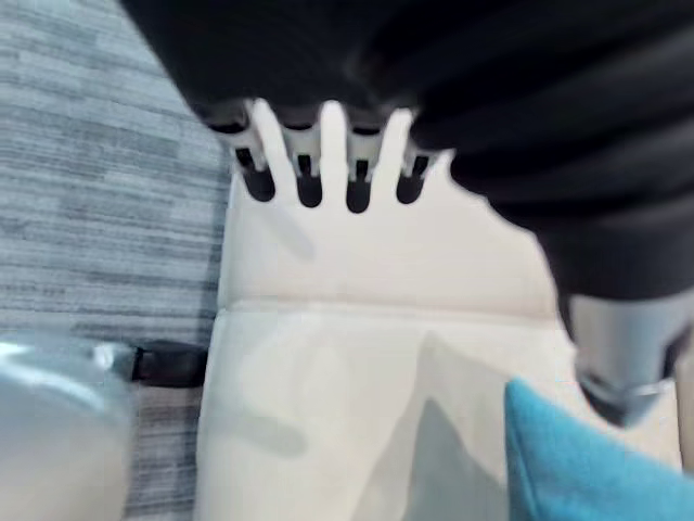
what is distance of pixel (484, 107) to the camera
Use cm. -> Depth: 6.1 centimeters.
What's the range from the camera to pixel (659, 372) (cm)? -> It's about 7.4 centimeters away.
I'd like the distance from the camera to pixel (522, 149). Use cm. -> I'd say 6.5 centimeters.
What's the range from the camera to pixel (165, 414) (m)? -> It's roughly 0.492 meters from the lens.
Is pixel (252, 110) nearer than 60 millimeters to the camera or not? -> No.
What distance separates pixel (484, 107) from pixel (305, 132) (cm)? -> approx 5.0 centimeters
